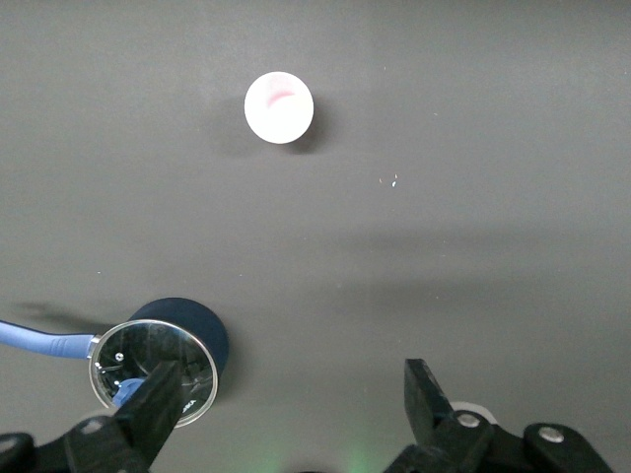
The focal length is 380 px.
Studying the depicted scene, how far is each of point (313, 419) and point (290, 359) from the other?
116 mm

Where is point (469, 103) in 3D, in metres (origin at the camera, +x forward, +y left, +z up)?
(0.491, -0.195, 0.177)

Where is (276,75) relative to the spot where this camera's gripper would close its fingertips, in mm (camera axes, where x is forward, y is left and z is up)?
(250, 35, 242)

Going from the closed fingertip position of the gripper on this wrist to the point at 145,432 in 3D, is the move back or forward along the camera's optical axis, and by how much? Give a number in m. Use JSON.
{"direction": "back", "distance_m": 0.044}

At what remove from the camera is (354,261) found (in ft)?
1.802

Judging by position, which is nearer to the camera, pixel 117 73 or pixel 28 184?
pixel 117 73

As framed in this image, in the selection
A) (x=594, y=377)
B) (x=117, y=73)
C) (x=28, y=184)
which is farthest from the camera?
(x=594, y=377)

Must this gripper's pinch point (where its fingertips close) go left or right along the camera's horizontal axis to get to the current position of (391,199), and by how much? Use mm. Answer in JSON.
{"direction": "right", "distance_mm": 111}

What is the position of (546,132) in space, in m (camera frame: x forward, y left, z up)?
(0.499, -0.300, 0.143)

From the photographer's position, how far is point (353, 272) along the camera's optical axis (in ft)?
1.815

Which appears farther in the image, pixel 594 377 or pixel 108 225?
pixel 594 377

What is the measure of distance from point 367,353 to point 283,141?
0.345 m

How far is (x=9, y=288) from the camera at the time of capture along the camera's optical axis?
0.562 metres

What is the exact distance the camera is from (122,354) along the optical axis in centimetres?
51.7

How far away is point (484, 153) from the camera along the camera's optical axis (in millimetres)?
507

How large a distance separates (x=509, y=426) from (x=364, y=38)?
626 millimetres

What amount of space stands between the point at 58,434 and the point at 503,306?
0.742m

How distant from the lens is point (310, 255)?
54.7cm

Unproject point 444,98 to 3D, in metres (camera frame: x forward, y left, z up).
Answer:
(0.489, -0.161, 0.184)

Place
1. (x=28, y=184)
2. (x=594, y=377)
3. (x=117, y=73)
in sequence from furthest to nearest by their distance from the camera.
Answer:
(x=594, y=377)
(x=28, y=184)
(x=117, y=73)

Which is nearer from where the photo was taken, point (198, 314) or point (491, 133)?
point (491, 133)

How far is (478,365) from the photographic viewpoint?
0.591m

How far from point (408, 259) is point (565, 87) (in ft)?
0.978

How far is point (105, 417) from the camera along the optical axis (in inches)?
4.35

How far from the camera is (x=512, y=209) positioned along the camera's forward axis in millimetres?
527

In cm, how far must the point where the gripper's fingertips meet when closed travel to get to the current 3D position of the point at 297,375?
45.9

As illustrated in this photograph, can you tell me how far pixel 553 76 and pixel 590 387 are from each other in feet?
1.562
